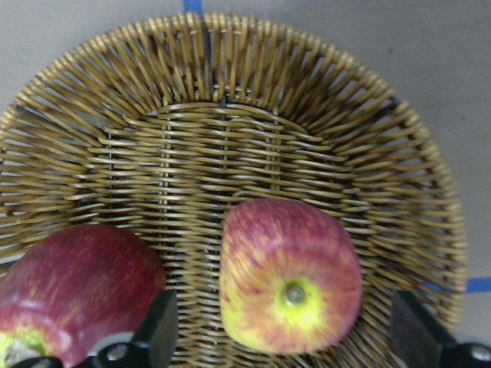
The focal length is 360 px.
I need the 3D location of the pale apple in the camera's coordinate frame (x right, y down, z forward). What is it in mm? [17, 33, 141]
